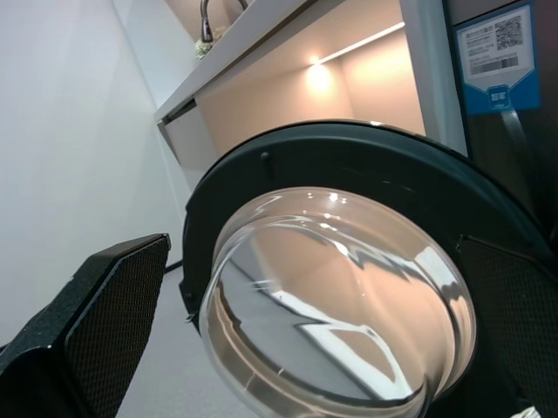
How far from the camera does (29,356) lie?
60 mm

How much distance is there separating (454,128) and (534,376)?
0.899 feet

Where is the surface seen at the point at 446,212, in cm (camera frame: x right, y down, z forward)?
(13.6, -0.2, 27.4)

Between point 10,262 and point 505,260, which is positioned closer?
point 505,260

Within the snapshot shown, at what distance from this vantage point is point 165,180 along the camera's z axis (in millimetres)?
1536

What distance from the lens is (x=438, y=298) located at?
289 mm

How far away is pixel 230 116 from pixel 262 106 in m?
0.098

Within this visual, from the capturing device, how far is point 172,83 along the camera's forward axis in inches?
57.90

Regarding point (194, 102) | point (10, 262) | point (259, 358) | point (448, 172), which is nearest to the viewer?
point (448, 172)

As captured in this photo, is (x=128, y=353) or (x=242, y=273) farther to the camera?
(x=242, y=273)

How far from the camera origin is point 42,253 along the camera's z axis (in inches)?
54.51

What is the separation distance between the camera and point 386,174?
28.0 cm

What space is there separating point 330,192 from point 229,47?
1.153 feet

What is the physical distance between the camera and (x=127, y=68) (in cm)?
138.7

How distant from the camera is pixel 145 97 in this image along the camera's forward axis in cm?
143.5

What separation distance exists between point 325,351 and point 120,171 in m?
1.358

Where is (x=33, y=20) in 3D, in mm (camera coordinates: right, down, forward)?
(-899, -713, 1226)
